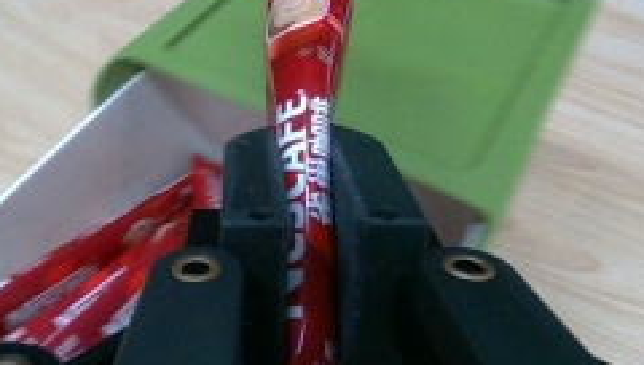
the point at (79, 250) depth value: 20.6 cm.
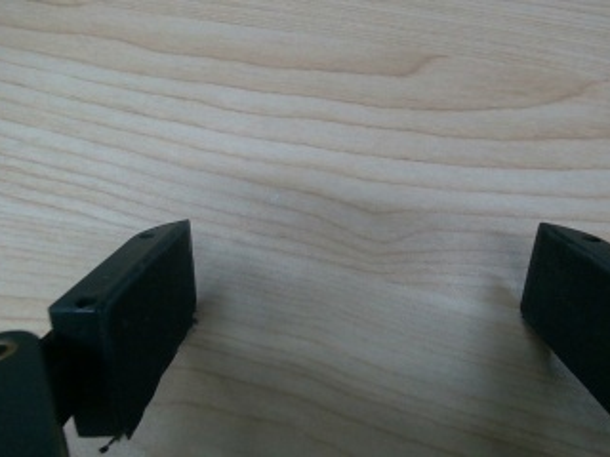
the point at (121, 223) depth value: 11.7 cm.
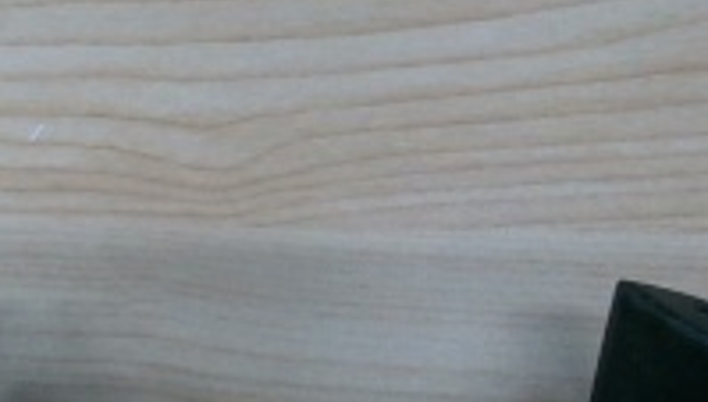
the point at (62, 201) depth value: 11.7 cm.
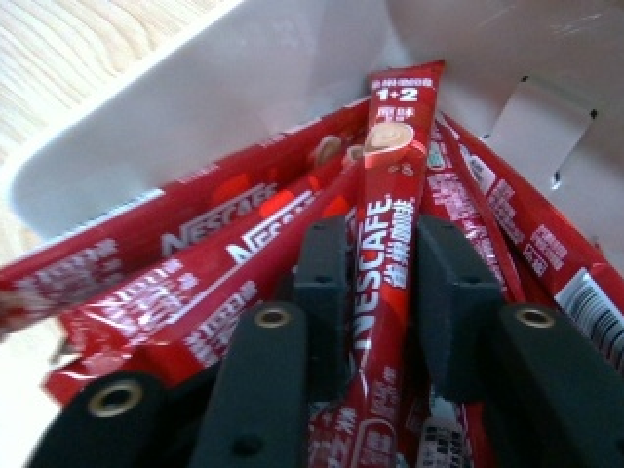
the point at (318, 24) depth value: 11.9 cm.
